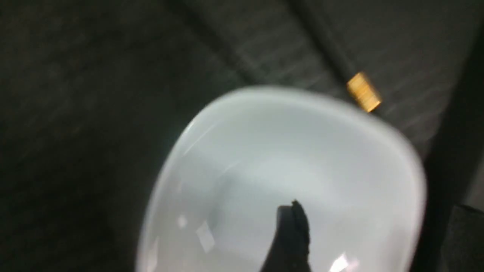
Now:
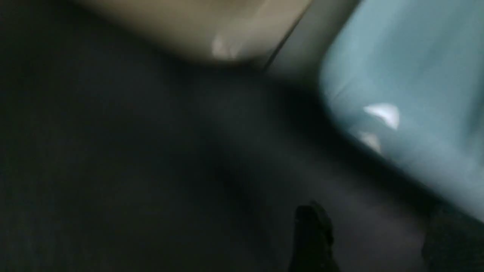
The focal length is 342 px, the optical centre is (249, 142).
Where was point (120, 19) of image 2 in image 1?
out of view
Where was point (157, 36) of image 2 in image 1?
out of view
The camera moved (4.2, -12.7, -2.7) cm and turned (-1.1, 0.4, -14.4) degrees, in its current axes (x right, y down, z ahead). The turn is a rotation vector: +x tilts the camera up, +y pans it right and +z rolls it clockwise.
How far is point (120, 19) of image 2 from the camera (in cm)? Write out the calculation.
In image 1: out of view, so can't triangulate
Depth ≈ 20.9 cm
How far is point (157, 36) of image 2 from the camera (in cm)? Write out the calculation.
In image 1: out of view, so can't triangulate
Depth ≈ 21.0 cm
